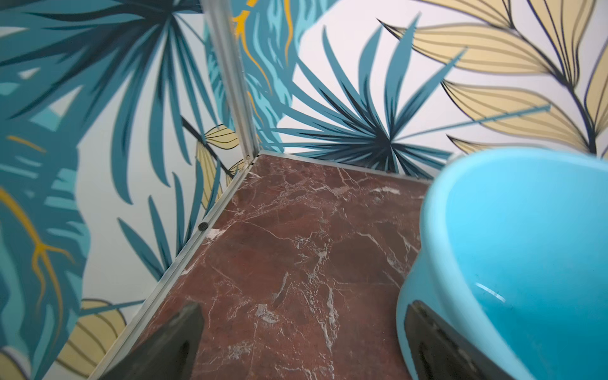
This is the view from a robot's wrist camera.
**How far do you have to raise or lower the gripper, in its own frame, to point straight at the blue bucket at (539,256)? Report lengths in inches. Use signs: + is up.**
-3.0

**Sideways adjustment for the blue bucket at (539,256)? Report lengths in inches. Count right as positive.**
10.0

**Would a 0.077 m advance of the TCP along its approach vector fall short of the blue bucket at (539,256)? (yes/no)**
yes

